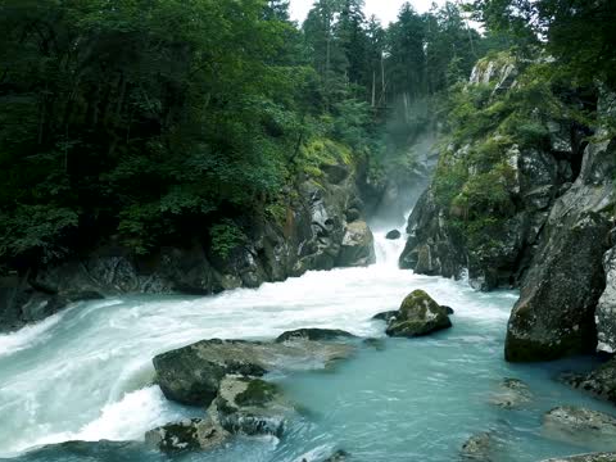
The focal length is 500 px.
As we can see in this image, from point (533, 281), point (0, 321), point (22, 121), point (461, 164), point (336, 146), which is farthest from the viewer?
point (336, 146)

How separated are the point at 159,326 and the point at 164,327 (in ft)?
0.70

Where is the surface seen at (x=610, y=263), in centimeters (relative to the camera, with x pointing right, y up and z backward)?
(531, -57, -868)

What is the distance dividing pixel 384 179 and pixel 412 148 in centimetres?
977

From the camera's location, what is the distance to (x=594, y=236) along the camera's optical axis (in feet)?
32.1

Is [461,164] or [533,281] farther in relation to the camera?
[461,164]

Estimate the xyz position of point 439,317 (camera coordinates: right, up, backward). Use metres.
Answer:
(3.38, -2.22, -12.82)

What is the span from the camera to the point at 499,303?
15.8 metres

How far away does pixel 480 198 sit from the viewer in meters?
18.4

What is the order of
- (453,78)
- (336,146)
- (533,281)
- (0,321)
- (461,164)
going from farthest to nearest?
(453,78), (336,146), (461,164), (0,321), (533,281)

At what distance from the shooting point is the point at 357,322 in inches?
554

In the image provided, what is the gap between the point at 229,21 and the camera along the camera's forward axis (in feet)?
59.4

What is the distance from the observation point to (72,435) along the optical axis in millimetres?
8241

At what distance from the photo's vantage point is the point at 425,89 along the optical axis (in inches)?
1981

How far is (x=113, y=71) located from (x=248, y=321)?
10.9 metres

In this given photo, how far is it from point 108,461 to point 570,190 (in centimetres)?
1273

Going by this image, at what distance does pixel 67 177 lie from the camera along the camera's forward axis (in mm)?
16964

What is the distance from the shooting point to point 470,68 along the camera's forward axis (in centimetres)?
4553

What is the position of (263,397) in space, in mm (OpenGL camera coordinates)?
(-722, -2722, -8279)

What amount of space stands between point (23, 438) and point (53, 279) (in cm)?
867

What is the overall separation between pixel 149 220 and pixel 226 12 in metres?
8.04

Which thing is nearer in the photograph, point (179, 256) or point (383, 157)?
point (179, 256)

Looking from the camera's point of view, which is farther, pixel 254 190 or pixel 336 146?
pixel 336 146
